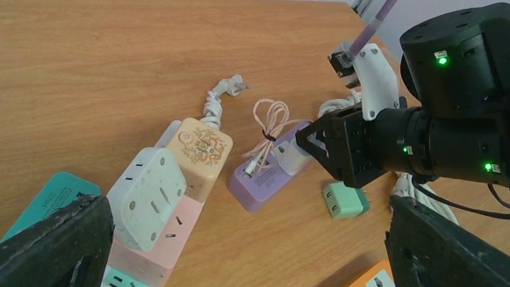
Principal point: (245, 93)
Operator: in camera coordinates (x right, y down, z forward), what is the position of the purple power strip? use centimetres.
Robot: 0.9, 10.8, 38.3
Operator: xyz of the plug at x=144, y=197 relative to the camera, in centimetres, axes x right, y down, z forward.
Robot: -7.0, 7.2, 23.6
